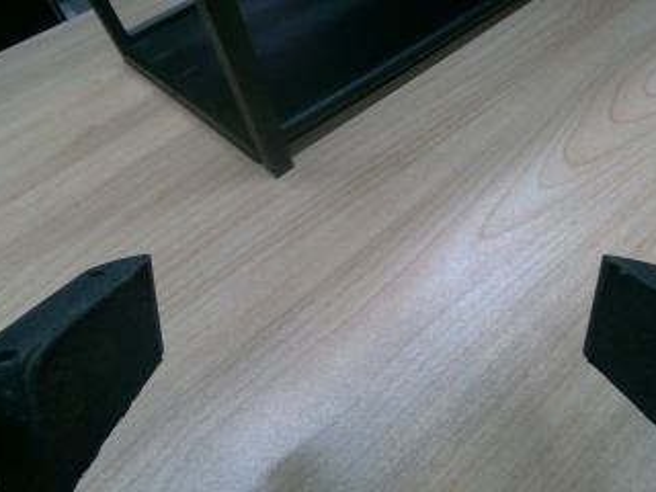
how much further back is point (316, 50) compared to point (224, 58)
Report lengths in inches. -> ~4.0in
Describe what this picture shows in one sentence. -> A gripper's two dark fingers reach in from the left and right over a pale wood-grain surface, with a dark-framed rack-like object standing at the top.
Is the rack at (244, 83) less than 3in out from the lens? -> no
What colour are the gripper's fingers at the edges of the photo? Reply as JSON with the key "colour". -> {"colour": "black"}
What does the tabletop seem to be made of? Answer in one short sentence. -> It seems to be made of wood or a wood-effect laminate.
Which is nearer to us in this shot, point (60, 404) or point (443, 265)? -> point (60, 404)
